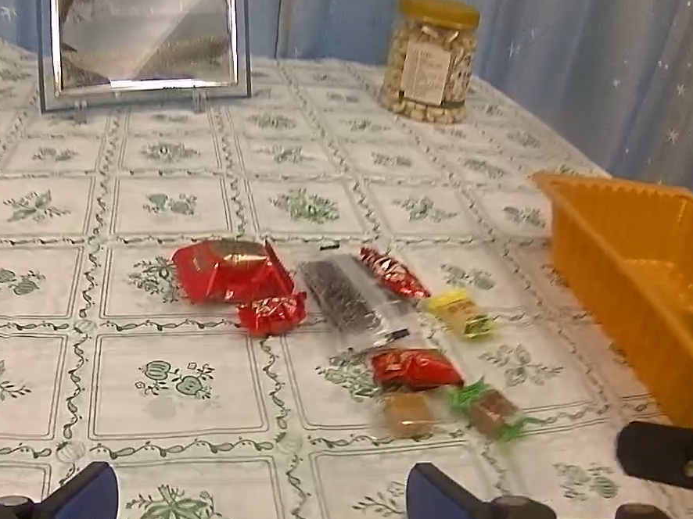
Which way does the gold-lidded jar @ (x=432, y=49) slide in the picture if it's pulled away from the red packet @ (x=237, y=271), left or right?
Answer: right
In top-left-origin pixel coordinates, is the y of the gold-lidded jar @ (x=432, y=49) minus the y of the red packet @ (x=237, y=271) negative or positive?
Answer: negative
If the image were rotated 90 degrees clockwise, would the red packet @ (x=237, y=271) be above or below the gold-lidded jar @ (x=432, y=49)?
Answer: above
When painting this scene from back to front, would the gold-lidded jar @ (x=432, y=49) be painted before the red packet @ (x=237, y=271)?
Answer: yes
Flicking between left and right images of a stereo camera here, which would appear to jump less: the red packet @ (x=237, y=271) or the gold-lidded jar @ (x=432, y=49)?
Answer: the gold-lidded jar
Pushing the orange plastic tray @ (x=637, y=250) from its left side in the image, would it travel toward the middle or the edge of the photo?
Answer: the edge
